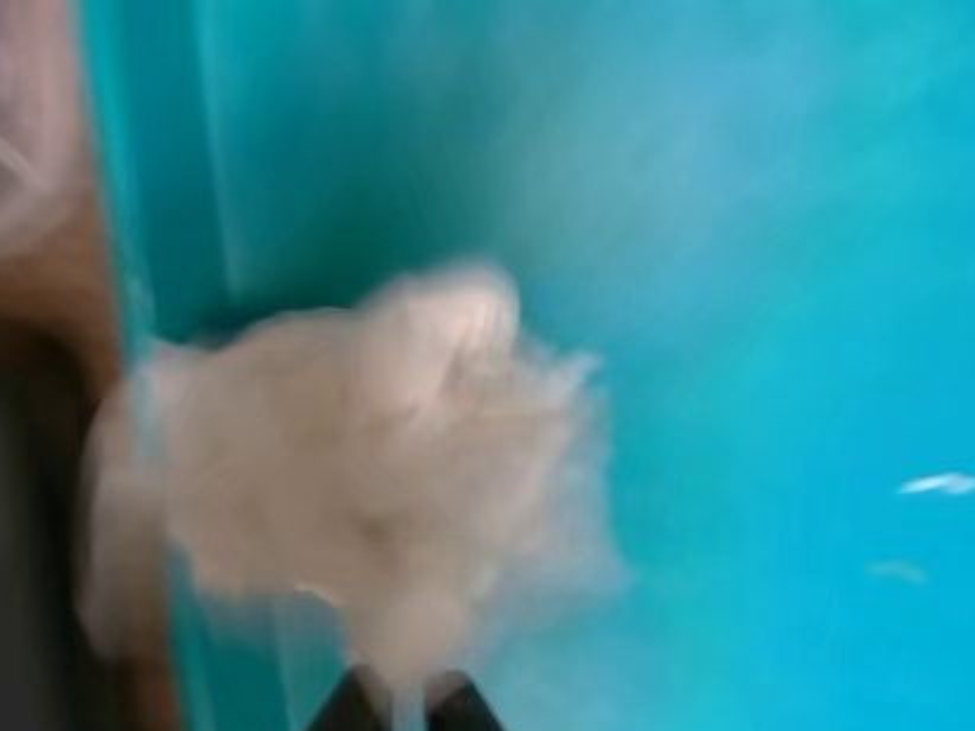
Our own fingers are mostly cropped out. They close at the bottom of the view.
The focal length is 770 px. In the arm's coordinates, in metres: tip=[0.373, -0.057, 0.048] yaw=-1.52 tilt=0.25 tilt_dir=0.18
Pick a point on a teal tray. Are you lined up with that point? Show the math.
Teal tray: at (812, 200)
Where the gripper would land: (413, 551)
Gap right in the picture: about 0.066 m
Gap up in the picture: about 0.065 m
Picture right, in the arm's axes = (cos(yaw), sin(yaw)) = (cos(-1.52), sin(-1.52)) = (0.051, -0.999)
Picture up, in the arm's axes = (-sin(yaw), cos(yaw)) = (0.999, 0.051)
Move = gap right * picture right + gap up * picture up = 0.066 * (0.051, -0.999) + 0.065 * (0.999, 0.051) = (0.068, -0.063) m
New position = tip + move = (0.373, -0.057) + (0.068, -0.063) = (0.441, -0.120) m
Length of the move = sqrt(0.068^2 + (-0.063)^2) = 0.093 m
Lined up (within 0.02 m)? 0.093 >= 0.02, so no
